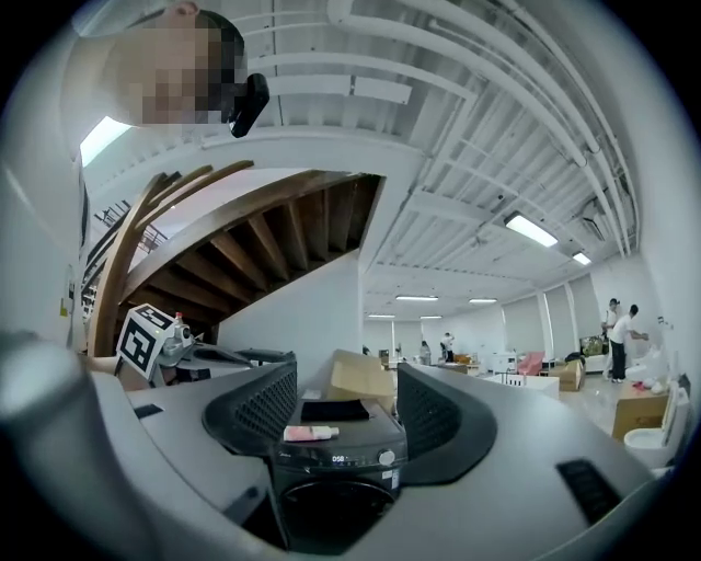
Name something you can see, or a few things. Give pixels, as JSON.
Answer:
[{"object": "round dial", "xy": [381, 458]}]

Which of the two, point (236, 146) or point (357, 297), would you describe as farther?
point (357, 297)

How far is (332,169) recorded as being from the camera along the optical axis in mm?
1009

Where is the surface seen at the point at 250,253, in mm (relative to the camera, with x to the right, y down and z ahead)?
(-851, -235, 1299)

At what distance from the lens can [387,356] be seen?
5767 millimetres

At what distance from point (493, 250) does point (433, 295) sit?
8.197 feet

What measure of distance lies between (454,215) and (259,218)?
1.693 m

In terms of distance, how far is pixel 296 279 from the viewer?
6.589 ft

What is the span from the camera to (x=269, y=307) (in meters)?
1.883

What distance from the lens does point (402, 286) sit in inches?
157.81

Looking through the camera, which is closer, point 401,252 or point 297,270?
point 297,270

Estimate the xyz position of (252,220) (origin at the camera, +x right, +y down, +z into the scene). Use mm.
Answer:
(-611, -382, 931)

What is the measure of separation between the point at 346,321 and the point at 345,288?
0.425 m

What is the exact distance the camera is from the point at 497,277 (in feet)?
10.541

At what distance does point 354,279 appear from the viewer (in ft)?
7.273

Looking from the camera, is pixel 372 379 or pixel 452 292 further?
pixel 452 292

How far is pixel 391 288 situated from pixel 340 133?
3.764 m

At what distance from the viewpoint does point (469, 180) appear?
119.7 centimetres
